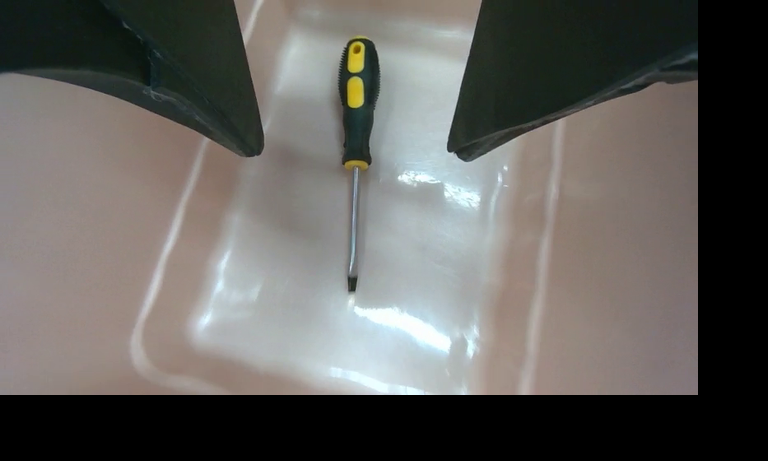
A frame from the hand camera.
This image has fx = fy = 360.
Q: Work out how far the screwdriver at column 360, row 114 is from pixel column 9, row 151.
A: 15.7 centimetres
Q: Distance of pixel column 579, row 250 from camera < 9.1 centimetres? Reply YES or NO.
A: NO
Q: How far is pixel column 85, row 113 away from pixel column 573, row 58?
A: 15.2 centimetres
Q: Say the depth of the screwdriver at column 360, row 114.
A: 21.5 centimetres
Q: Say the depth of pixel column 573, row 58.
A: 6.5 centimetres
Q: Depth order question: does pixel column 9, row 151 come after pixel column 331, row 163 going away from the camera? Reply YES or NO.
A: NO
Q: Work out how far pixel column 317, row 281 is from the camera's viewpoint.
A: 20.6 centimetres
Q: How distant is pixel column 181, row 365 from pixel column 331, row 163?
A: 13.7 centimetres
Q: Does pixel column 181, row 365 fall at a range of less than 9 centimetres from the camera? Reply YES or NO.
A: NO
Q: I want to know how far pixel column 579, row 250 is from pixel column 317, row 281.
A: 14.6 centimetres
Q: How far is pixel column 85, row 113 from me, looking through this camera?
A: 12.9 centimetres
